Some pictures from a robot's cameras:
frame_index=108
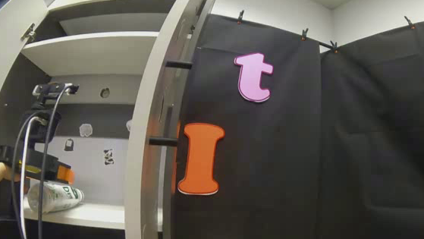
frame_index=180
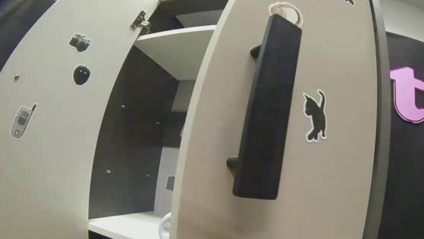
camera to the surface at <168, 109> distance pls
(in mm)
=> 719 millimeters
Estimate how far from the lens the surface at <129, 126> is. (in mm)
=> 560 millimeters
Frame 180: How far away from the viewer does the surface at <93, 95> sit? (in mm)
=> 410 millimeters
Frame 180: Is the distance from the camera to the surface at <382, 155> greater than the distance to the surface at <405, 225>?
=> nope
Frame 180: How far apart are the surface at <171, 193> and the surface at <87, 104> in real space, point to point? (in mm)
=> 386 millimeters
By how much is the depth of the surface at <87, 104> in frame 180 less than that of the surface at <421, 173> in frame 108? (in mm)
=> 252 millimeters
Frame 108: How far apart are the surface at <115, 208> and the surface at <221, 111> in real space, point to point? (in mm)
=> 610 millimeters
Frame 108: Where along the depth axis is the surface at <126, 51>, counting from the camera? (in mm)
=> 613 millimeters
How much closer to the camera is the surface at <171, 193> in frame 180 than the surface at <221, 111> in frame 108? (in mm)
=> 372 millimeters
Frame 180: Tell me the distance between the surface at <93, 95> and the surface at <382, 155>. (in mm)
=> 480 millimeters
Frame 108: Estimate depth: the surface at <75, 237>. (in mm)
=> 659 millimeters
